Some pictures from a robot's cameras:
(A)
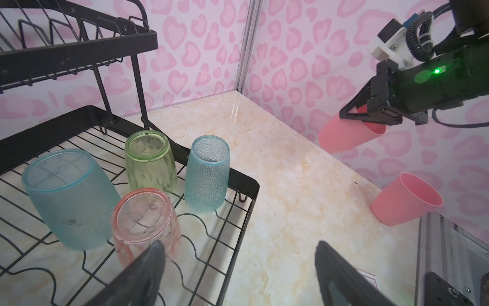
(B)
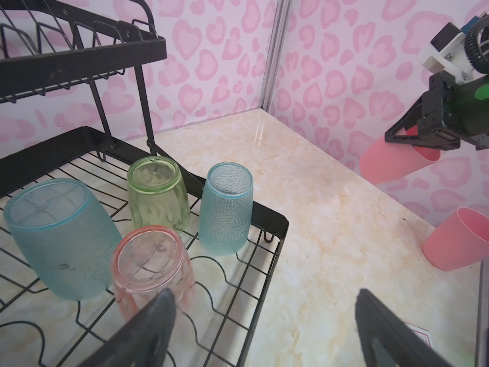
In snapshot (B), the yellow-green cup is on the left.
